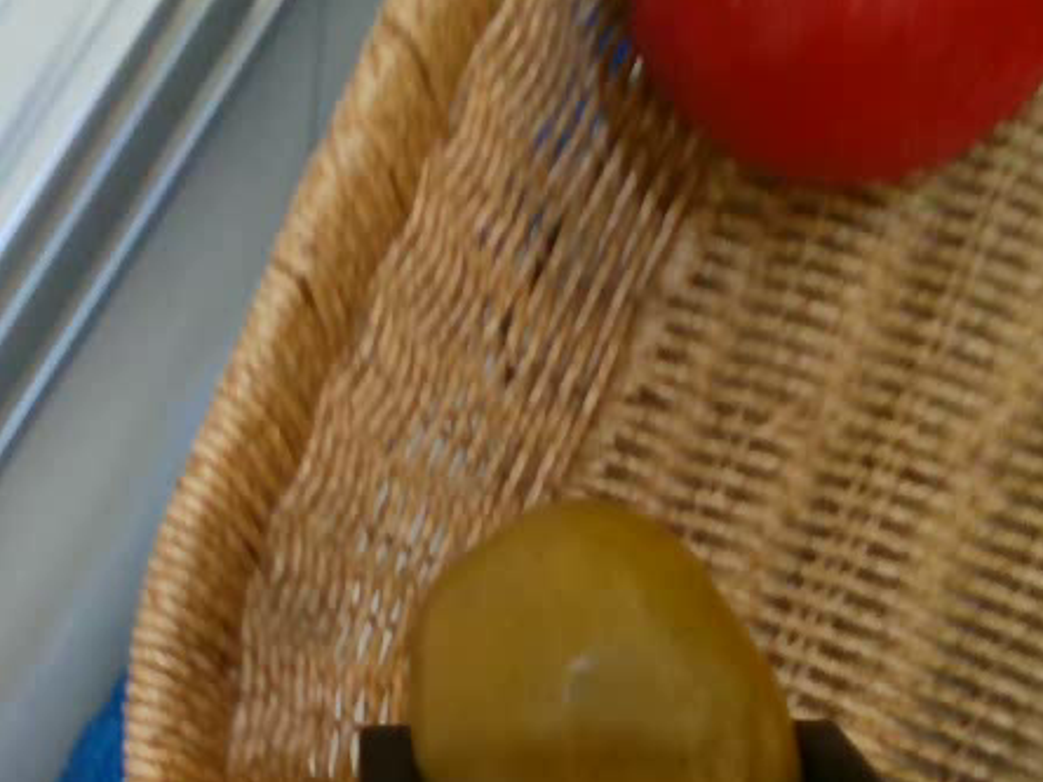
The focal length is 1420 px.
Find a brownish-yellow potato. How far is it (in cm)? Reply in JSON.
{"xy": [604, 745], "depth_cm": 15.9}
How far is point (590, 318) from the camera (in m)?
0.276
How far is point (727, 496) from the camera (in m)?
0.268
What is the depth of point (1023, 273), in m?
0.263
